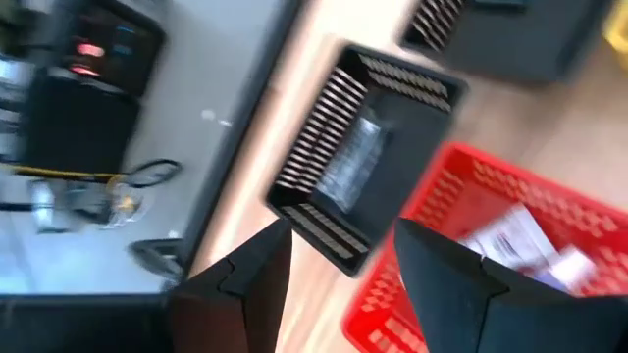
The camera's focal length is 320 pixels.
Relative to the gripper, is the red basket at pixel (491, 235) on the right?
Answer:
yes
Please say whether the black basket at pixel (363, 156) appears left or right of the red basket at pixel (491, 235) in the photo.
Answer:
left
Is the red basket at pixel (491, 235) down or up from the black basket at pixel (363, 156) as it appears in the image?
Answer:
down
Does a 0.5 meters forward stroke of the gripper carry the fingertips past the black basket at pixel (363, 156)?
Answer:
yes
If the gripper were moved 0.2 meters forward, would its fingertips stop short of the red basket at pixel (491, 235)?
Answer:
no
